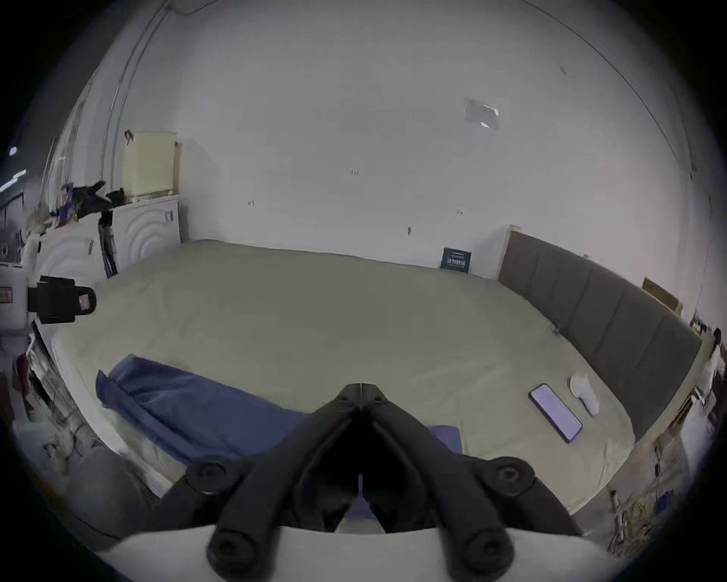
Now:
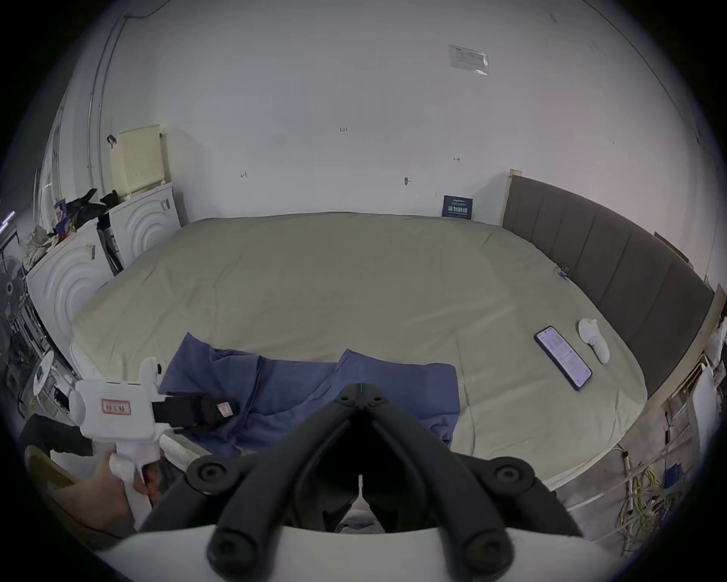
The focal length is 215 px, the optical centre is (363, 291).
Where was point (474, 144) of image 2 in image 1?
[477, 199]
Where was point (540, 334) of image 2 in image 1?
[534, 392]
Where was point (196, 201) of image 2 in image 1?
[200, 219]
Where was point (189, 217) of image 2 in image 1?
[190, 234]
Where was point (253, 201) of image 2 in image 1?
[256, 230]
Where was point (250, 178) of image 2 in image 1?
[257, 207]
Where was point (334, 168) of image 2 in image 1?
[341, 210]
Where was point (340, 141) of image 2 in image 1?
[350, 183]
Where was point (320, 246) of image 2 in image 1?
[321, 290]
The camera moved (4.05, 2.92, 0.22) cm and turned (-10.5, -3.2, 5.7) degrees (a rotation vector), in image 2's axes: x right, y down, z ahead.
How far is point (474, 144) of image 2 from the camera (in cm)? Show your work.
Same point in image 1: (477, 199)
Lens distortion: too large to triangulate
Depth: about 88.1 cm
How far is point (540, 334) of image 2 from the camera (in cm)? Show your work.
Same point in image 1: (534, 392)
Lens distortion: too large to triangulate
Depth: about 36.4 cm
